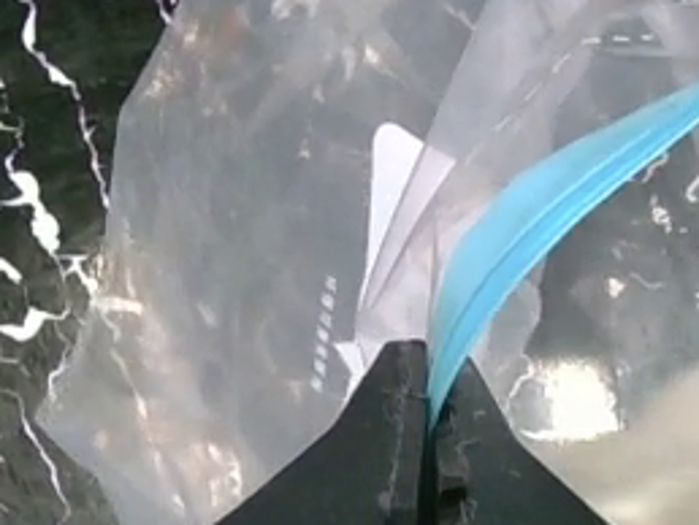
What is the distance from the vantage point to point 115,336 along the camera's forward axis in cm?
37.4

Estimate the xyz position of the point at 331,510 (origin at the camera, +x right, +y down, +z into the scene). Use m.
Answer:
(-0.001, 0.021, 0.089)

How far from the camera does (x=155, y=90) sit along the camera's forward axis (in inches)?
14.14

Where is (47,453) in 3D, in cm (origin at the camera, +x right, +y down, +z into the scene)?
(-10.5, 6.7, 38.3)

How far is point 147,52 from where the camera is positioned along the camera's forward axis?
0.357 meters

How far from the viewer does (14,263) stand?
1.217ft

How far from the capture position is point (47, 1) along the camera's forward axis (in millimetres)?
355

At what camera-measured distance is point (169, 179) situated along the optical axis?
357 mm

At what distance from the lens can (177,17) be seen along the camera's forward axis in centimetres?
35.4

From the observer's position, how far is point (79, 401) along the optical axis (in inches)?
14.93

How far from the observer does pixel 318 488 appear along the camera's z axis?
95mm
